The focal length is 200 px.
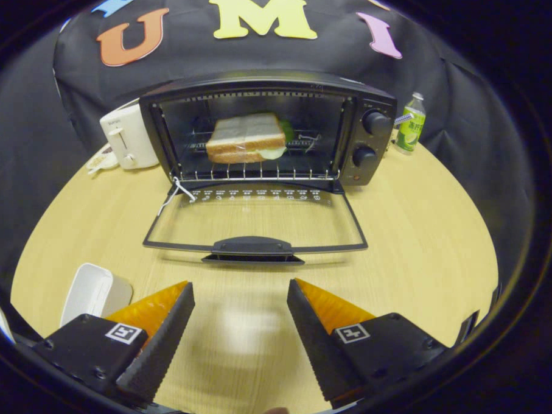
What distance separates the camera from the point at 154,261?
20.2 centimetres

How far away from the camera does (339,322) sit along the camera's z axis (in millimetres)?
83

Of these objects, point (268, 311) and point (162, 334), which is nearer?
point (162, 334)

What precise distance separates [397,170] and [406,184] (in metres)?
0.045

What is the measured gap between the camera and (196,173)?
0.247 metres

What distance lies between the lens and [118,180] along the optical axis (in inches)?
12.30

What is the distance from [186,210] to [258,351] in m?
0.229

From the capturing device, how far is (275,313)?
0.171 m

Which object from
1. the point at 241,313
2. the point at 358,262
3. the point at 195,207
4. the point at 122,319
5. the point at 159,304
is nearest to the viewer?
the point at 122,319

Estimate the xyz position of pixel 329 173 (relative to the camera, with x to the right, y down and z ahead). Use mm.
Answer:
(71, -50, 248)

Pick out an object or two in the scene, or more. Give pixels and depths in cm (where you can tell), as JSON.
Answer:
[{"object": "toaster oven", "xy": [268, 128]}, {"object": "sandwich", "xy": [246, 139], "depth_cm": 21.3}]

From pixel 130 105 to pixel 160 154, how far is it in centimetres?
26.3

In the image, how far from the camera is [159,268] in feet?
0.641

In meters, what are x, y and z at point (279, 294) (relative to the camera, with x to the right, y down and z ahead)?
(0.007, 0.105, 0.187)

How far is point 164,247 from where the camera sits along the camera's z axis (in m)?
0.182

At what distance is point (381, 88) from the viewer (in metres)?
0.518

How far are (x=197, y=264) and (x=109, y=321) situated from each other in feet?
0.517

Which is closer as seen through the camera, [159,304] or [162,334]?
[162,334]
